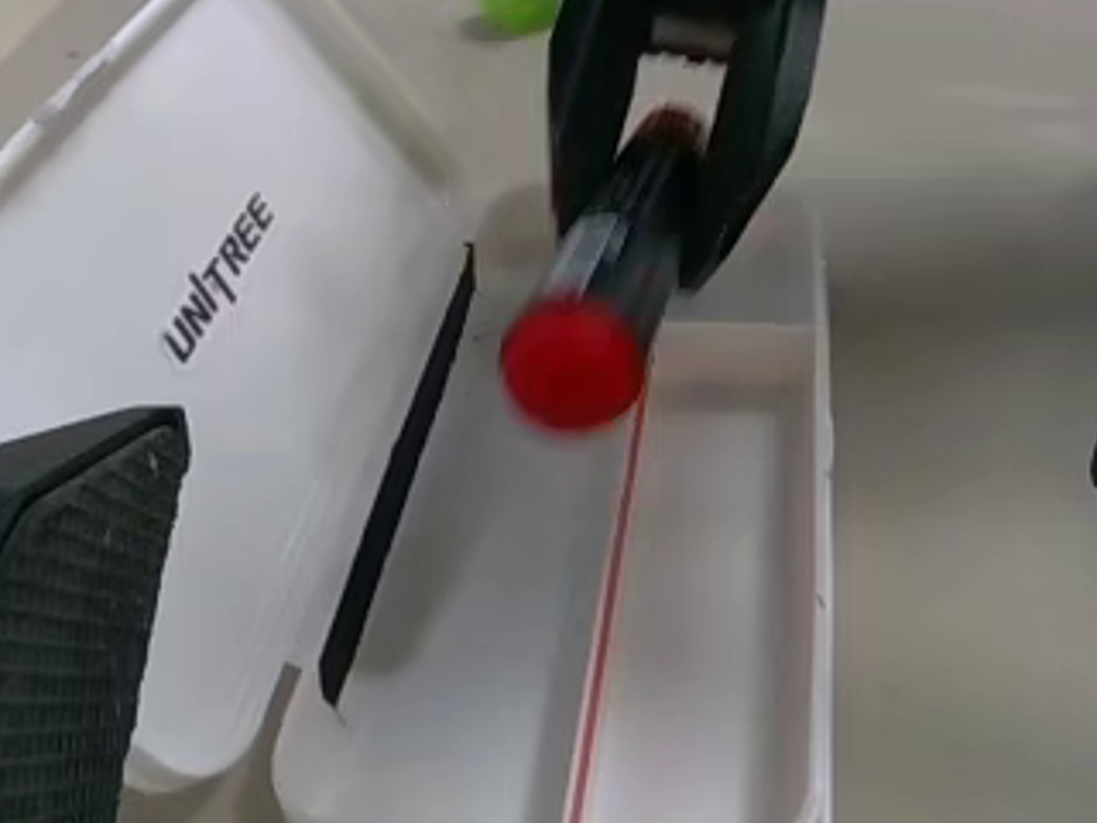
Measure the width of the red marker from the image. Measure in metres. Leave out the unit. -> 0.019
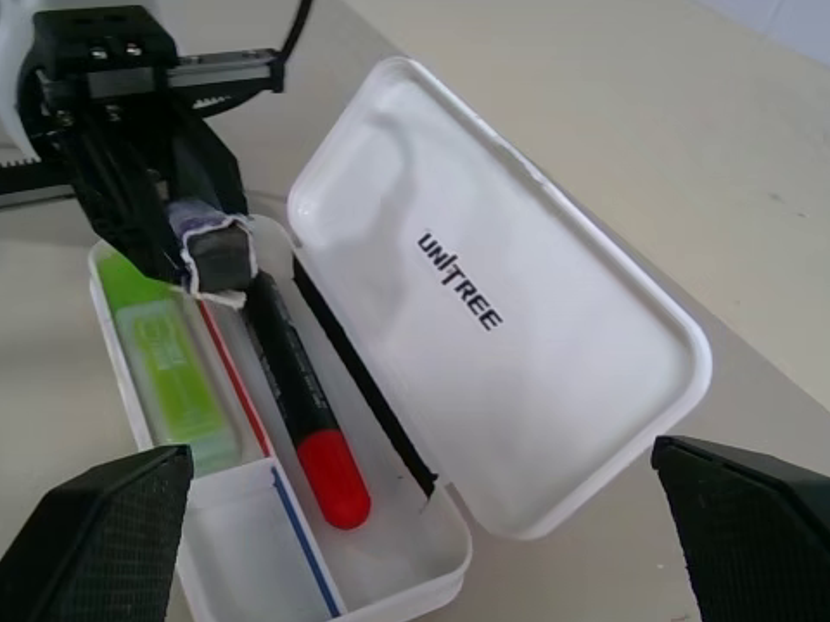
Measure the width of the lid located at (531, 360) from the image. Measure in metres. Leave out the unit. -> 0.095
